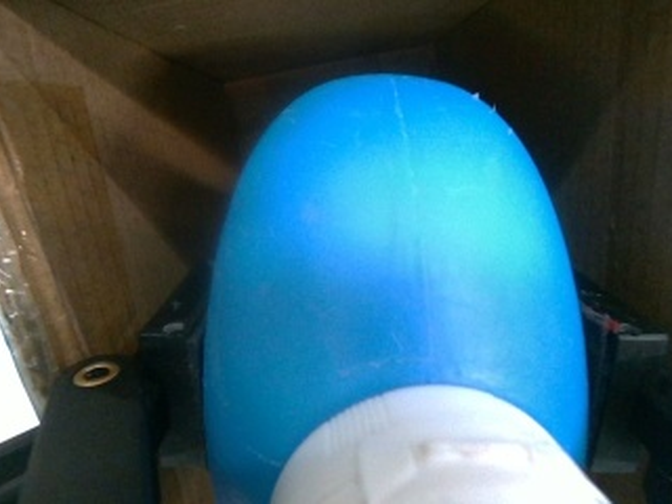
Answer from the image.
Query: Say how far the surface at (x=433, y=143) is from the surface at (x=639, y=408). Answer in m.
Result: 0.053m
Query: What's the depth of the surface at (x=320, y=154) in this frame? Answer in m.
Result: 0.071m
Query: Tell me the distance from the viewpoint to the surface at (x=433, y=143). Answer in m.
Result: 0.071m
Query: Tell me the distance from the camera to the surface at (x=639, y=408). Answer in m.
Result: 0.072m
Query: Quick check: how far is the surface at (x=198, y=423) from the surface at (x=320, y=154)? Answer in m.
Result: 0.048m
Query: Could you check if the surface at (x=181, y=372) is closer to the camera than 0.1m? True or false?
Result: true
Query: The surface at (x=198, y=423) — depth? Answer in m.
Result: 0.074m
